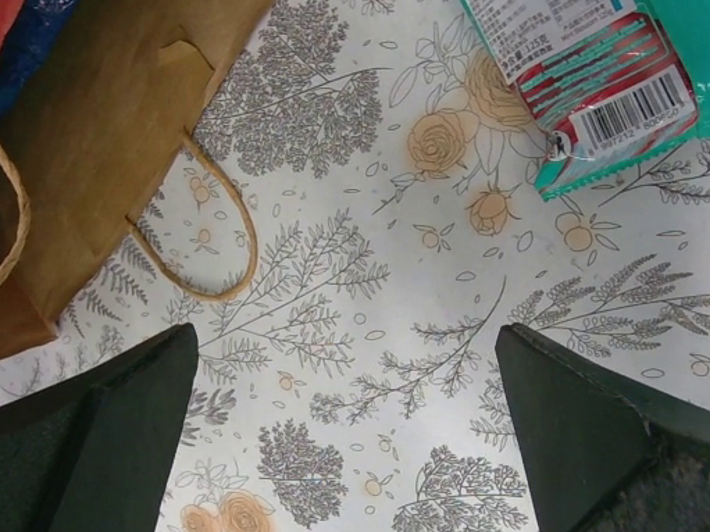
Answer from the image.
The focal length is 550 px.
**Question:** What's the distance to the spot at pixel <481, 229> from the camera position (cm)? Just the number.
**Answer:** 24.2

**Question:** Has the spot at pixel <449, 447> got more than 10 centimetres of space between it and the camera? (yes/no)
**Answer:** yes

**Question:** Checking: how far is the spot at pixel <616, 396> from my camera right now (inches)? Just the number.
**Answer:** 3.6

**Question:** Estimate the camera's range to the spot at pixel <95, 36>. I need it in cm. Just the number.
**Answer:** 33.2

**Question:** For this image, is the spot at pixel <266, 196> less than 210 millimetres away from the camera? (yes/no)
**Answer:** no

